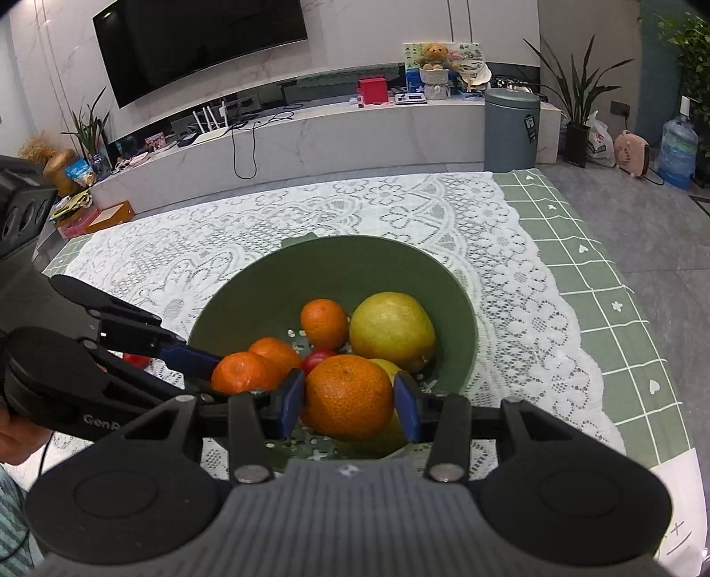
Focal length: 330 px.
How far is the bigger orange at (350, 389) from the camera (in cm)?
15.0
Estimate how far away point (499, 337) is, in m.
0.278
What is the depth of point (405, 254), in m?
0.257
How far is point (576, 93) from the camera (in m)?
1.151
